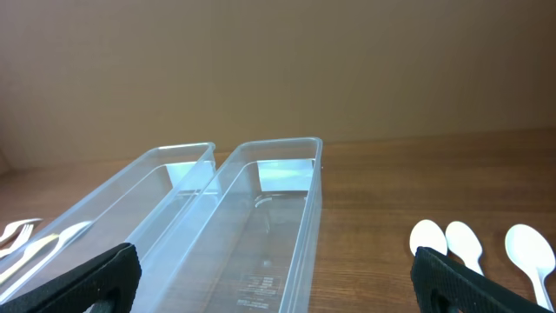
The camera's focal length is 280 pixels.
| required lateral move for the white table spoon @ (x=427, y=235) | Right |
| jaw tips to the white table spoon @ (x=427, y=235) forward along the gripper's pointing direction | 19cm |
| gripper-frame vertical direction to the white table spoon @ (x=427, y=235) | Down |
